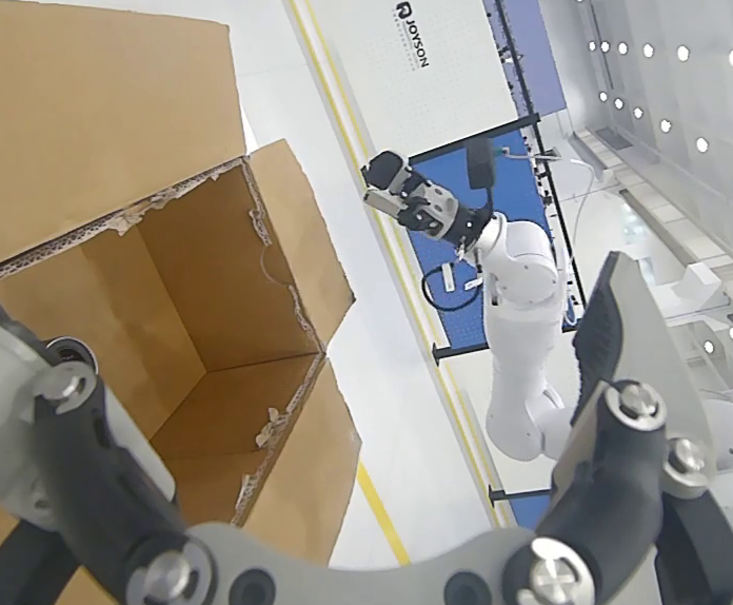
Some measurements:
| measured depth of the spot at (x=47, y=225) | 25.5 centimeters |
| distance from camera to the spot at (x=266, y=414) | 47.7 centimeters |
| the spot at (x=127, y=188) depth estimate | 31.3 centimeters |
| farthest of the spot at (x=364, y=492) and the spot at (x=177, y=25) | the spot at (x=364, y=492) |
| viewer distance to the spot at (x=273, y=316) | 54.5 centimeters |
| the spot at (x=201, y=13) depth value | 188.4 centimeters |
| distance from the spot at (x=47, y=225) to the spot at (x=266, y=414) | 27.4 centimeters |
